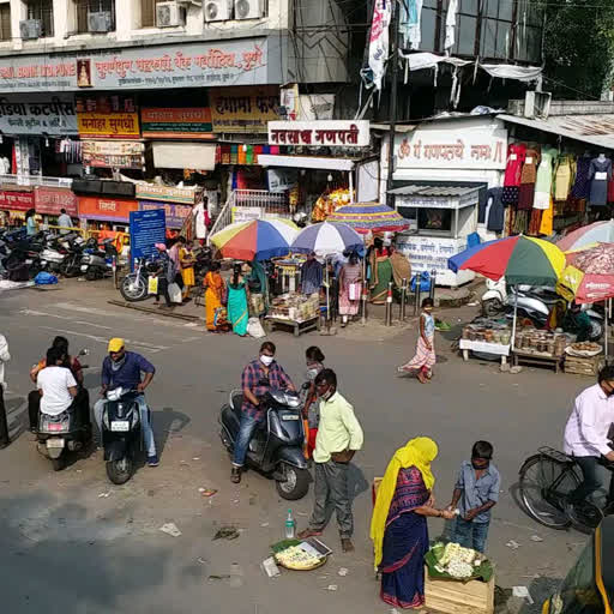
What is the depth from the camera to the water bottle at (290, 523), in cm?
747.7
